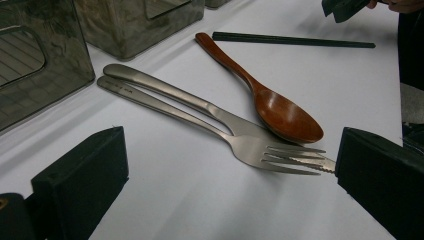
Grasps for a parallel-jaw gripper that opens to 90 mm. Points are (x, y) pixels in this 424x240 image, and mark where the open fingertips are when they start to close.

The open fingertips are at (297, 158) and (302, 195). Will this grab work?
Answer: Yes

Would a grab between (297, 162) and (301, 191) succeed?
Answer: Yes

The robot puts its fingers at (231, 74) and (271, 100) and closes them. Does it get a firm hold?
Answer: No

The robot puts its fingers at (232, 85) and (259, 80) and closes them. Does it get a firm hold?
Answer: Yes

